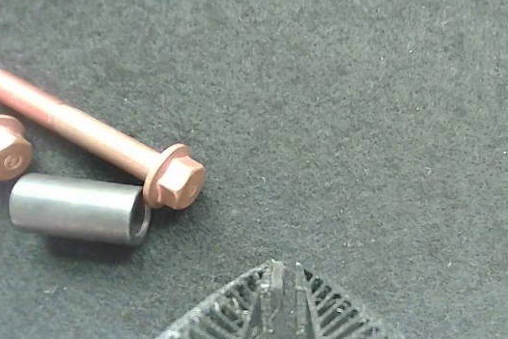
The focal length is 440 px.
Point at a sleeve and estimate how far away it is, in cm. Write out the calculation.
Location: (77, 208)
Endpoints: (76, 238), (83, 179)
Size in the image = sqrt((83 - 76)^2 + (238 - 179)^2) = 59 px
True size: about 1.9 cm
Depth = focal length * true size / size in the image = 440 * 1.9 / 59 = 14.2 cm
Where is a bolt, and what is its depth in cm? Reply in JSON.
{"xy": [98, 141], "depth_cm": 14.6}
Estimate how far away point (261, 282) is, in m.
0.12
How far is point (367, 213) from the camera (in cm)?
15.5
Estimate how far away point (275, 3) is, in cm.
16.7
